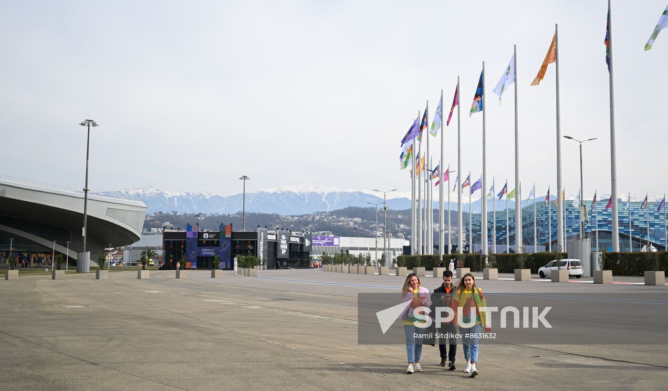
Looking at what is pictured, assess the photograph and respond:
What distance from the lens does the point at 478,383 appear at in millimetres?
8828

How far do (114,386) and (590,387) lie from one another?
6760mm

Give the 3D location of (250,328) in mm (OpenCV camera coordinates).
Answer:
(-2201, 3513, 15859)

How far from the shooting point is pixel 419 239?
74562mm

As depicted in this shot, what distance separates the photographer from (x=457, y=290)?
957 centimetres

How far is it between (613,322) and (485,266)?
114ft

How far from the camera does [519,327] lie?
16281 mm

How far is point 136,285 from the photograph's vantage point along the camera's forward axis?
40281 mm

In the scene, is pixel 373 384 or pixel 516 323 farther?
pixel 516 323

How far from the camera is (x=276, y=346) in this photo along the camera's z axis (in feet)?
40.9

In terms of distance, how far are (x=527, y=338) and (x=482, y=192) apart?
42174 mm

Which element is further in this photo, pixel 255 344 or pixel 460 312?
pixel 255 344

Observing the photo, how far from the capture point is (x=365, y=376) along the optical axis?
930 cm

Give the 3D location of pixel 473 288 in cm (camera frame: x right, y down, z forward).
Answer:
(217, 146, 938)

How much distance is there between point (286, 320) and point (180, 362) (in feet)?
24.7

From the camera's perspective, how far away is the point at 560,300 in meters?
23.7

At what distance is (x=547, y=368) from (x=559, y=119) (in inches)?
1495

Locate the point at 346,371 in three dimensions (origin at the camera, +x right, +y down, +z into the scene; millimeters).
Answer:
(206, 2862, 9766)

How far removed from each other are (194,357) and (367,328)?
6.07 metres

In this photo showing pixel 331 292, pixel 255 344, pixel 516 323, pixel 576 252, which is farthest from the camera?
pixel 576 252

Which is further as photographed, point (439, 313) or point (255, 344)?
point (255, 344)

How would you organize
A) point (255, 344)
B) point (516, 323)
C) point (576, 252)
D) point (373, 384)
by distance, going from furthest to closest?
point (576, 252), point (516, 323), point (255, 344), point (373, 384)

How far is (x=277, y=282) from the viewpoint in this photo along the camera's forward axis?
4594 cm
